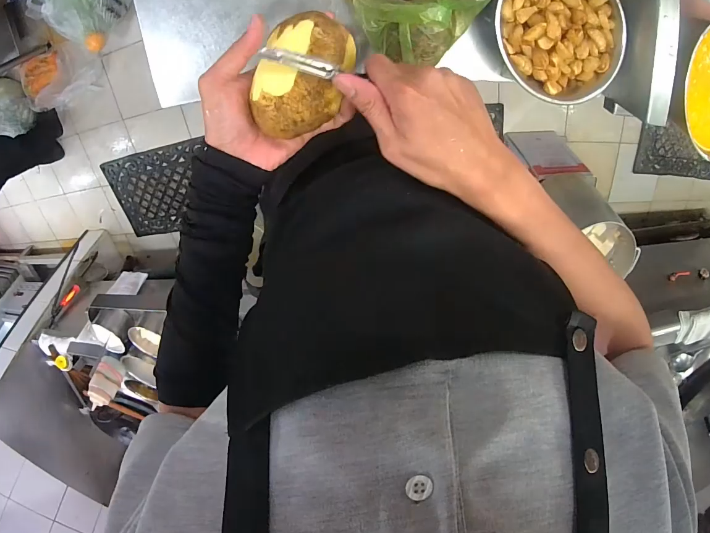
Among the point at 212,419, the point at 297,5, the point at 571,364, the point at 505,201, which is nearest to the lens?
the point at 571,364

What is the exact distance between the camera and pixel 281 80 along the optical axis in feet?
0.859

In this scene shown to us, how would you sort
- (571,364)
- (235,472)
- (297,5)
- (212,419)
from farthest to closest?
(297,5)
(212,419)
(571,364)
(235,472)

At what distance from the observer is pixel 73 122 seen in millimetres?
1304

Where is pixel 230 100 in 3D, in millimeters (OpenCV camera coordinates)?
(-96, -130, 266)

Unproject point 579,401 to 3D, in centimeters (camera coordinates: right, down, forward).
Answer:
(13.5, 8.1, 18.7)

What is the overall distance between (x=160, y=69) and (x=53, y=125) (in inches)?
59.95

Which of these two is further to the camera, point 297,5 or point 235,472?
point 297,5

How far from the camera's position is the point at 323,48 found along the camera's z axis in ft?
0.860

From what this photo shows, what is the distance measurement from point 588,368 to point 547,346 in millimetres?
36

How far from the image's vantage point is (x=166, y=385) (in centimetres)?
34.1

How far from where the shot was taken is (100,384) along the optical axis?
82.1 cm

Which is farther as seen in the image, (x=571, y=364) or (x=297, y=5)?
(x=297, y=5)

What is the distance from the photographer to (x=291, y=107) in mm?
269

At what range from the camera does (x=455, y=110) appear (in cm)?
25.8

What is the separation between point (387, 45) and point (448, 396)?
1.134 feet

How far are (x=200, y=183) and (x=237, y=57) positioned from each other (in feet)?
0.368

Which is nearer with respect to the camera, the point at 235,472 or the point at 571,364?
the point at 235,472

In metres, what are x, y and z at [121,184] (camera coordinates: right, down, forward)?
(-1.122, -0.386, 1.558)

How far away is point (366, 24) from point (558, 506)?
432mm

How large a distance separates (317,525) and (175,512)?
0.086 meters

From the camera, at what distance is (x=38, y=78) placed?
3.356 feet

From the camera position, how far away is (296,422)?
0.189m
